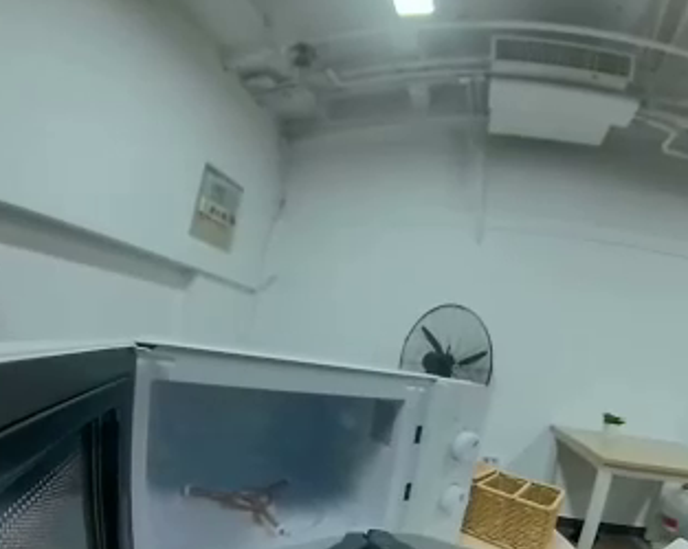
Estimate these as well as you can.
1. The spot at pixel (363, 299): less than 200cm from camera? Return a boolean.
False
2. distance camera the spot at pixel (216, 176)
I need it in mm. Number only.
2484
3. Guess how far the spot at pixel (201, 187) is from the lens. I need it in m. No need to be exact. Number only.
2.35
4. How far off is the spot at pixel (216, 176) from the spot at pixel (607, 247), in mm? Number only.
2888
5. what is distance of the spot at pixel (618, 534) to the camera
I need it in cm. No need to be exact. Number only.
143
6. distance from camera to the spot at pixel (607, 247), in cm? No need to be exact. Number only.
209
